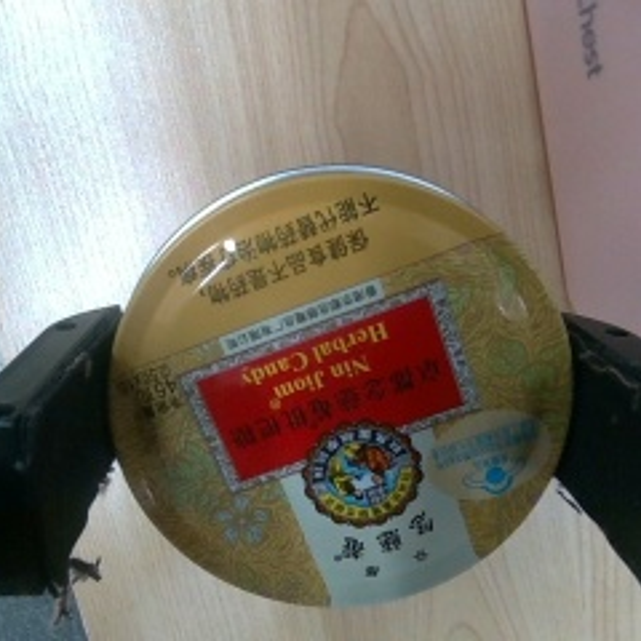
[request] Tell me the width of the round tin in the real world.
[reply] About 0.064 m, judging by the image.
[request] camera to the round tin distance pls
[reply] Somewhere near 0.080 m.
